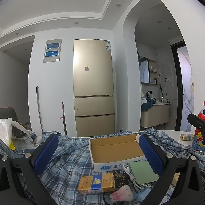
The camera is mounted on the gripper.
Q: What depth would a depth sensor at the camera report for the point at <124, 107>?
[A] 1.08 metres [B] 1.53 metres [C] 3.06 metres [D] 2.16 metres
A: B
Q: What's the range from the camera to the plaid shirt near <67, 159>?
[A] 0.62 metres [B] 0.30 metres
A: B
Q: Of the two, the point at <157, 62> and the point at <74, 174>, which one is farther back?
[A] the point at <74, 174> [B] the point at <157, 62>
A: B
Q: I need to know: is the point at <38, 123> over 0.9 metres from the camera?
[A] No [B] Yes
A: B
